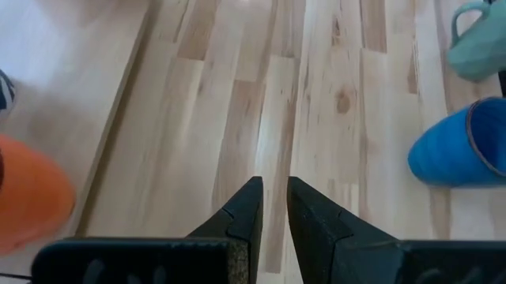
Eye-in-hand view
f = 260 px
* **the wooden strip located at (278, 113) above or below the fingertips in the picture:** above
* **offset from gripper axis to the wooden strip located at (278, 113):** right by 0.020 metres / down by 0.021 metres
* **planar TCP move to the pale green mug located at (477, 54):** right by 0.295 metres / up by 0.054 metres
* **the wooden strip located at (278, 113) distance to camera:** 0.336 metres
